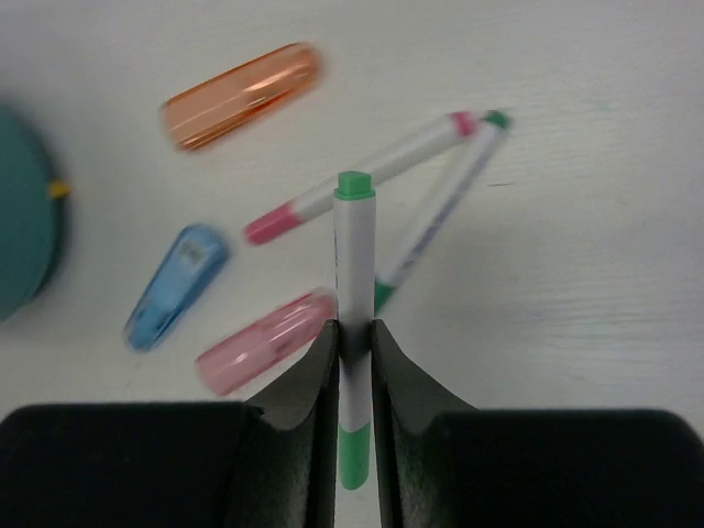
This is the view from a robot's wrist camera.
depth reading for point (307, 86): 0.206 m
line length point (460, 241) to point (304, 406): 0.147 m
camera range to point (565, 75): 0.187 m
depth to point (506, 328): 0.207 m
